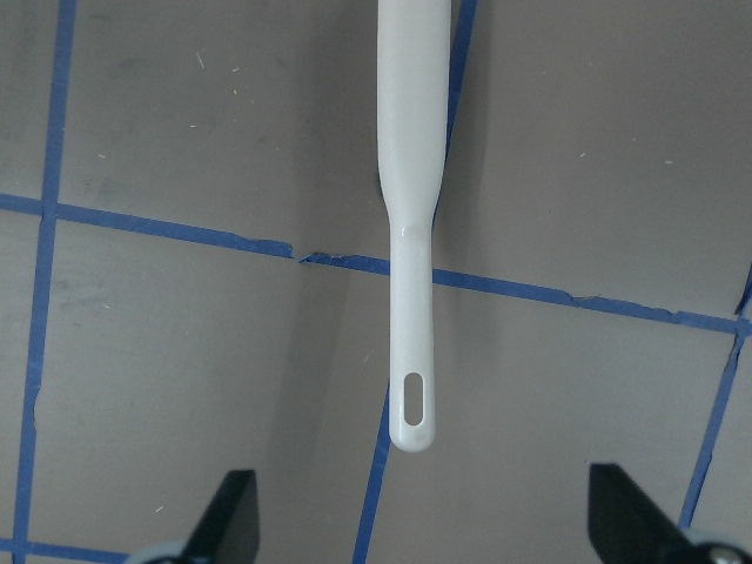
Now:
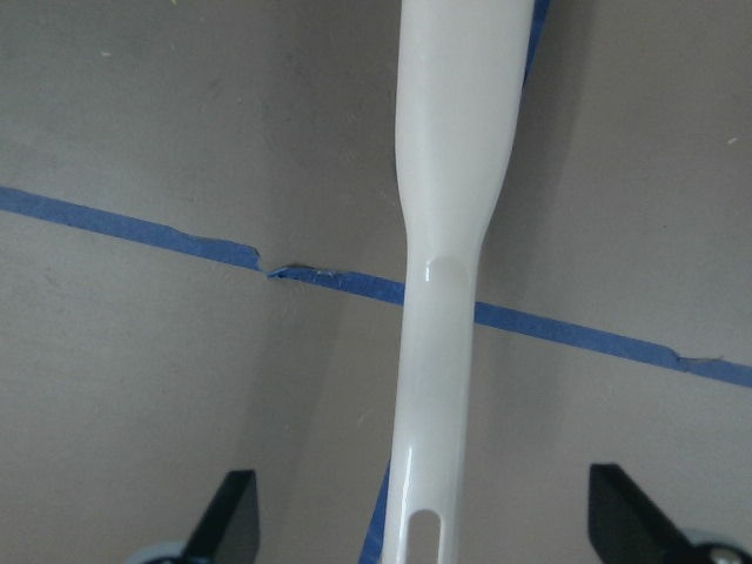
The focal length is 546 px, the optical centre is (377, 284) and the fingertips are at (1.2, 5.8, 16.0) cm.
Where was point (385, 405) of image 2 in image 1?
[382, 347]
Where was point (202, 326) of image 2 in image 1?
[255, 300]
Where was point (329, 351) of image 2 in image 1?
[341, 311]
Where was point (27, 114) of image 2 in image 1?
[141, 166]
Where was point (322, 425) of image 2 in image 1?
[339, 365]
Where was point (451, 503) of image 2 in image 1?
[427, 369]
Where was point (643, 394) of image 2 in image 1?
[552, 324]
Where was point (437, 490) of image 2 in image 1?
[418, 360]
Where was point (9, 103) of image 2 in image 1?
[130, 160]
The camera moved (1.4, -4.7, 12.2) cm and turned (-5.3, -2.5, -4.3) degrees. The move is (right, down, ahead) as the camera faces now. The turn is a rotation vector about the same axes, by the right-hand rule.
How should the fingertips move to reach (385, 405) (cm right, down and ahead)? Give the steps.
Match in image 1: (382, 347)
Lens distortion: small
With the camera's turn undone = (382, 347) rotated by (5.3, 2.5, 4.3) degrees = (403, 297)
Disparity in y = 297 - 405 = -108 px
Pixels from centre = 297 - 284 = 13 px
Depth = (focal length · move down - pixels from centre · move ahead) / disparity = (546 · (-4.7) - 13 · 12.2) / (-108) = (-2566.2 - 158.6) / (-108) = -2724.8 / (-108) = 25.2 cm
Right of the camera = (x - centre x) · depth / focal length = (385 - 377) · 25.2 / 546 = 0.4 cm
Down from the camera = (y - centre y) · depth / focal length = (405 - 284) · 25.2 / 546 = 5.6 cm
From the fingertips = (right, down, depth) - fingertips = (0.4, 5.6, 25.2) - (1.2, 5.8, 16.0) = (-0.8, -0.2, 9.2) cm
Between the fingers? no
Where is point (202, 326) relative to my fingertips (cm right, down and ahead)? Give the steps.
Match in image 1: (255, 300)
Lens distortion: small
With the camera's turn undone = (255, 300) rotated by (5.3, 2.5, 4.3) degrees = (281, 241)
Disparity in y = 241 - 326 = -85 px
Pixels from centre = 241 - 284 = -43 px
Depth = (focal length · move down - pixels from centre · move ahead) / disparity = (546 · (-4.7) - (-43) · 12.2) / (-85) = (-2566.2 - (-524.6)) / (-85) = -2041.6 / (-85) = 24.0 cm
Right of the camera = (x - centre x) · depth / focal length = (202 - 377) · 24.0 / 546 = -7.7 cm
Down from the camera = (y - centre y) · depth / focal length = (326 - 284) · 24.0 / 546 = 1.8 cm
From the fingertips = (right, down, depth) - fingertips = (-7.7, 1.8, 24.0) - (1.2, 5.8, 16.0) = (-8.9, -4.0, 8.0) cm
Between the fingers? no
